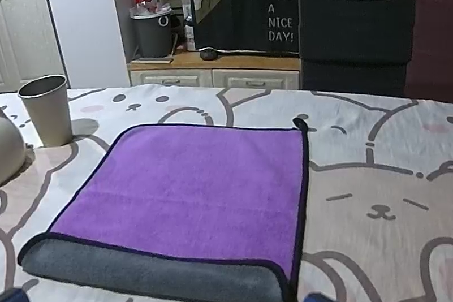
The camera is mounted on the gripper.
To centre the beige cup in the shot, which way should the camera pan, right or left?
left
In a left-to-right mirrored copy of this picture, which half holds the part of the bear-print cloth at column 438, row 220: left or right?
left
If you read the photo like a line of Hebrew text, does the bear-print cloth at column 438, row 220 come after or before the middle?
before
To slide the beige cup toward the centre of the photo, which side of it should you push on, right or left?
left
